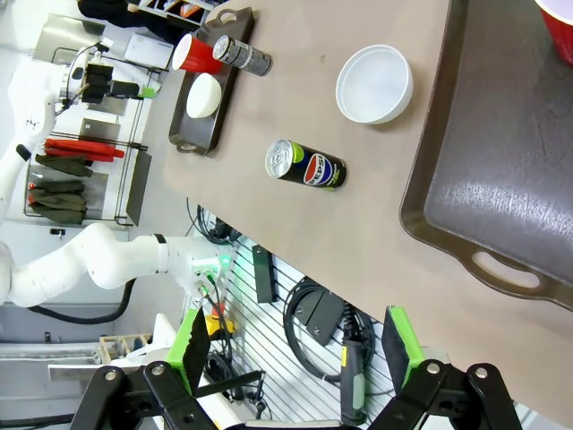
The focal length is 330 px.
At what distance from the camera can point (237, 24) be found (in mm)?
700

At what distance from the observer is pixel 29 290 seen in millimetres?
604

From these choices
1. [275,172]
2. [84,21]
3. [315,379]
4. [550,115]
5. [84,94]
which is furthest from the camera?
[84,21]

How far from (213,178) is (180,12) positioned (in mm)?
2522

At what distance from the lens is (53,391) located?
2.698m

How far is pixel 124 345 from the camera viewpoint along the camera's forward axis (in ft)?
10.773

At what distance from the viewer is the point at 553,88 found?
0.253 m

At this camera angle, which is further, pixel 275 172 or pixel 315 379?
pixel 315 379

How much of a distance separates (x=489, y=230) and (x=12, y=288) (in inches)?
37.65

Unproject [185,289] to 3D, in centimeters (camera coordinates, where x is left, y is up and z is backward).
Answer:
(31.8, -20.5, -93.5)

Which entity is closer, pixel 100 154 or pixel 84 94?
pixel 84 94

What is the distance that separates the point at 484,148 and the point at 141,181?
3968 millimetres

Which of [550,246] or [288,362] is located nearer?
[550,246]

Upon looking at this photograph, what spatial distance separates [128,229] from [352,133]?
4.287 m

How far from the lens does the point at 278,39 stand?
60.2 centimetres

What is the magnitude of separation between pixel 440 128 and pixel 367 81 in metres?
0.140

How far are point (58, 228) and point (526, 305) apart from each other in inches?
174.76

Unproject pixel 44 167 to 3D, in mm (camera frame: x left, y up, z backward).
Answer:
(2870, 639, -2983)

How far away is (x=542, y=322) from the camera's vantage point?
262mm

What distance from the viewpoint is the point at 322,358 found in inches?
26.34

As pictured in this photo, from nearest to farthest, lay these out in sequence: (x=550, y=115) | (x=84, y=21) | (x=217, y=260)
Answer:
(x=550, y=115) → (x=217, y=260) → (x=84, y=21)

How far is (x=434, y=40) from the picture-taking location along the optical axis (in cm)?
36.6

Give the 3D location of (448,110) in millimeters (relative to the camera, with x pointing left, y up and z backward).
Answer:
(-195, 137, -352)
